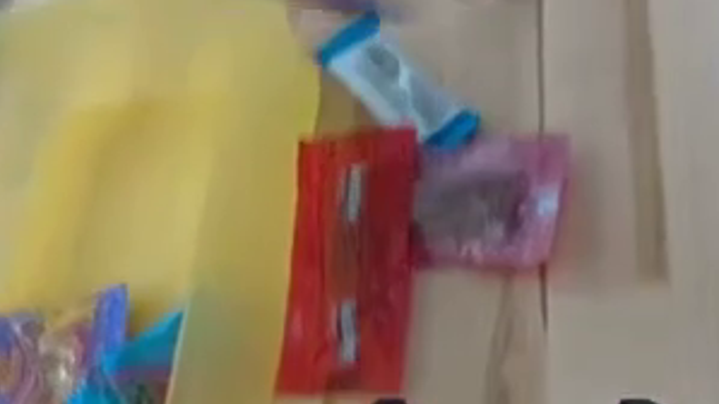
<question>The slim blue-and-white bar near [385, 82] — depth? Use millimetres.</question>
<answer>332mm, roughly.</answer>
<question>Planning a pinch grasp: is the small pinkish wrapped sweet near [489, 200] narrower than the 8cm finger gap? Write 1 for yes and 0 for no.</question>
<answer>1</answer>
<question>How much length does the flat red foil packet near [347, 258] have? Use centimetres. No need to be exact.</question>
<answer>Around 11cm long.</answer>
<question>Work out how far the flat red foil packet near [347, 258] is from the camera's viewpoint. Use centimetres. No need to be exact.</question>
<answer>30cm or so.</answer>
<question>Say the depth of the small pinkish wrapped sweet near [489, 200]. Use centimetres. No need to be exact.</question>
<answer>Roughly 29cm.</answer>
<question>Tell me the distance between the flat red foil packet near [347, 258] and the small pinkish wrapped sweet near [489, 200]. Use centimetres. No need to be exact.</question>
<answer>Around 6cm, point to point.</answer>
